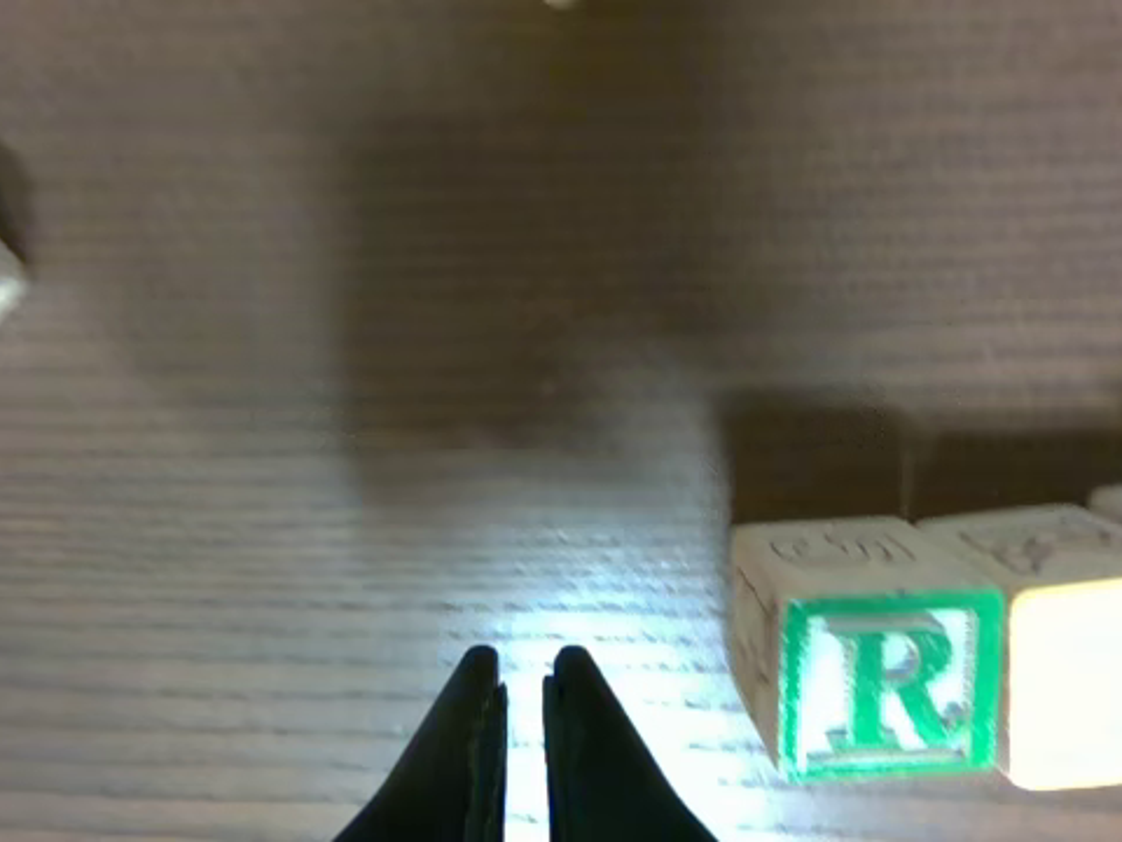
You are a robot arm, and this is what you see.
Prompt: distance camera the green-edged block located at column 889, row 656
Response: 102 millimetres

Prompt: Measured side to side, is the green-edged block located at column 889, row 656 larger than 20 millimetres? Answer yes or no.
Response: yes

